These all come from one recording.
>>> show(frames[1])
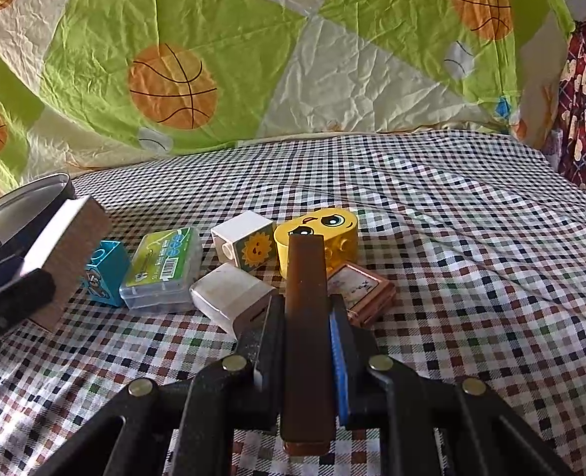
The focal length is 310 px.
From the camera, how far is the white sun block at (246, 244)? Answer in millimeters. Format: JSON {"estimate_mm": 216}
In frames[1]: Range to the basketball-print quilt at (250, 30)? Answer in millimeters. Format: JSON {"estimate_mm": 388}
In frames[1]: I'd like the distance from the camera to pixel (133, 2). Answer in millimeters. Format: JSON {"estimate_mm": 337}
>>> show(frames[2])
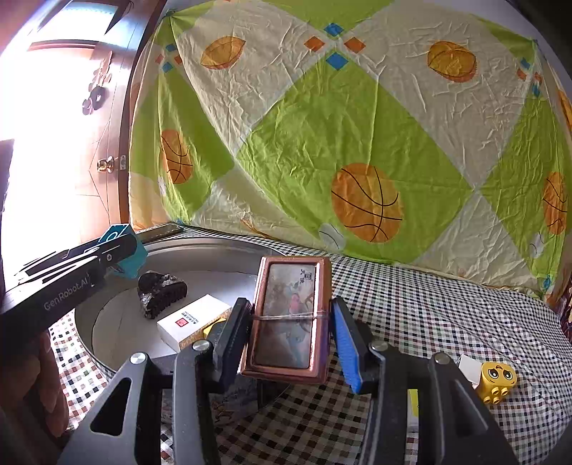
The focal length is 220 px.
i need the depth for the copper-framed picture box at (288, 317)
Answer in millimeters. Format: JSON {"estimate_mm": 108}
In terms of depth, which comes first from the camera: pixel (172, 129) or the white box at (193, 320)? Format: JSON {"estimate": "white box at (193, 320)"}
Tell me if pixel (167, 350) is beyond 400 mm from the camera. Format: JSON {"estimate": false}
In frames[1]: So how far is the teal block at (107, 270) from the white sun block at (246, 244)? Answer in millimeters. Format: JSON {"estimate_mm": 104}
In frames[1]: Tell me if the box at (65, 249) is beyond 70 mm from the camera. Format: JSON {"estimate": true}
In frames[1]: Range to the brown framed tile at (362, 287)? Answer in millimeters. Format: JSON {"estimate_mm": 177}
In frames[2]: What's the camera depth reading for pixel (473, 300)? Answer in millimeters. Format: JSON {"estimate_mm": 314}
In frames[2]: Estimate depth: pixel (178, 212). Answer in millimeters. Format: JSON {"estimate_mm": 577}
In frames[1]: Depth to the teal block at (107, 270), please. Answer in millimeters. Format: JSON {"estimate_mm": 189}
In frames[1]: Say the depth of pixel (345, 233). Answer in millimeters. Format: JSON {"estimate_mm": 205}
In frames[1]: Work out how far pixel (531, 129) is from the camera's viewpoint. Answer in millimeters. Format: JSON {"estimate_mm": 438}
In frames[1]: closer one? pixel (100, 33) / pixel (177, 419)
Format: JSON {"estimate": "pixel (177, 419)"}
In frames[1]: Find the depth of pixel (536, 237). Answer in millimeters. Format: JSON {"estimate_mm": 214}
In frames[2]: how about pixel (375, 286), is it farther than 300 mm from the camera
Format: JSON {"estimate": true}
